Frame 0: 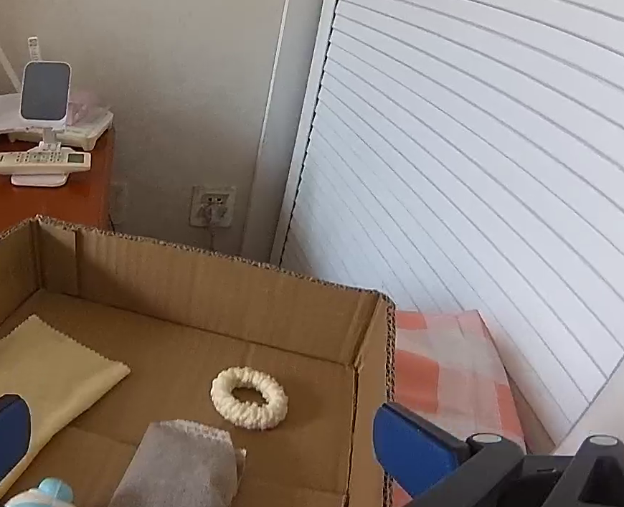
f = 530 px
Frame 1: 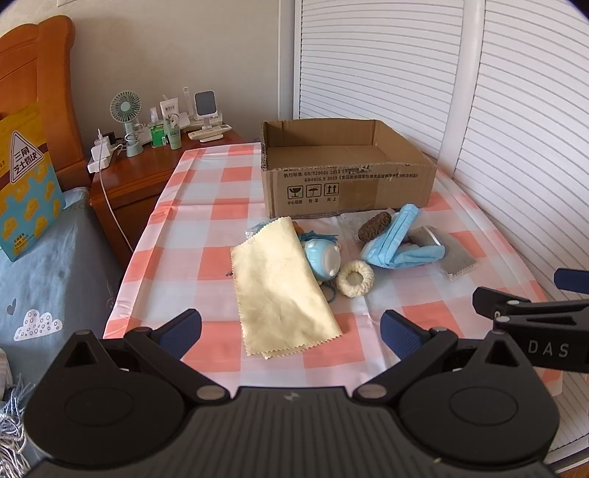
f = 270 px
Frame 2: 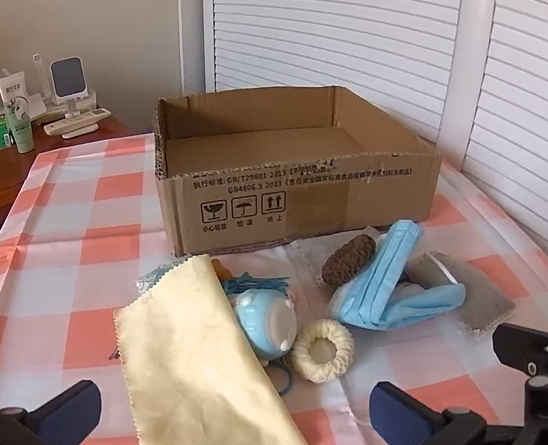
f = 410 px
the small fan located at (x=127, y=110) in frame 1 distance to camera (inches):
25.8
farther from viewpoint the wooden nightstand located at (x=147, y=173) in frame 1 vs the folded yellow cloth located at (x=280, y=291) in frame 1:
wooden nightstand
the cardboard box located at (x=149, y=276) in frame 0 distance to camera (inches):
13.8
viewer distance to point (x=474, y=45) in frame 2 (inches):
18.9
